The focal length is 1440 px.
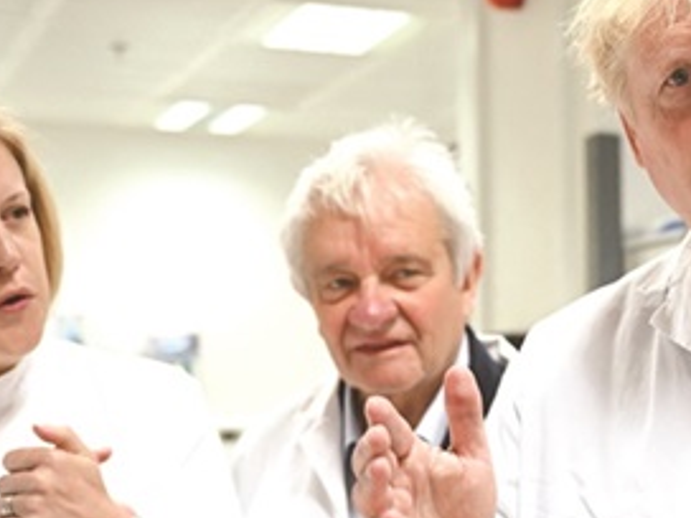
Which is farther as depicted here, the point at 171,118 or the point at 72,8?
the point at 171,118

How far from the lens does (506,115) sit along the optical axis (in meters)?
5.23

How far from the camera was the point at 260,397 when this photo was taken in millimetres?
8919

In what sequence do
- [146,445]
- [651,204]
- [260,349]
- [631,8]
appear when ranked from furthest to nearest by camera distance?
[260,349]
[651,204]
[146,445]
[631,8]

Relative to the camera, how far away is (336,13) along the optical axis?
235 inches

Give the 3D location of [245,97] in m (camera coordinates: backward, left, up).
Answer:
(-7.62, 0.52, 0.84)

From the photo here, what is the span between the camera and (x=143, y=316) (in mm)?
8767

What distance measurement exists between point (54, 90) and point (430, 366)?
5965mm

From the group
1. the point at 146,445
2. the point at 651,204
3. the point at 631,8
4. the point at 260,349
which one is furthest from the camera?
the point at 260,349

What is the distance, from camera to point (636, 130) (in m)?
1.33

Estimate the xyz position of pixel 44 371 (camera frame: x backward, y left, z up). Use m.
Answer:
(-1.62, 0.33, -0.13)

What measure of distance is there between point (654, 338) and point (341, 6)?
178 inches

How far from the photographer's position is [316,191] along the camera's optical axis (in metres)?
1.91

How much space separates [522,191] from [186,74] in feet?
8.20

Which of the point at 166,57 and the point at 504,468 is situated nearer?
the point at 504,468

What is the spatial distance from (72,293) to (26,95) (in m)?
1.47

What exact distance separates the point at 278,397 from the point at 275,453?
7.06m

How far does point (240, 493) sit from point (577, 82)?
10.3ft

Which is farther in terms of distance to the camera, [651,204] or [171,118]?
[171,118]

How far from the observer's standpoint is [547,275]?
4966mm

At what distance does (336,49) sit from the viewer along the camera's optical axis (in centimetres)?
654

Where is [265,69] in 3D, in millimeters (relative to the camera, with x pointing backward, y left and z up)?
(-6948, 375, 894)

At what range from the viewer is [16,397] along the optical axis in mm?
1592
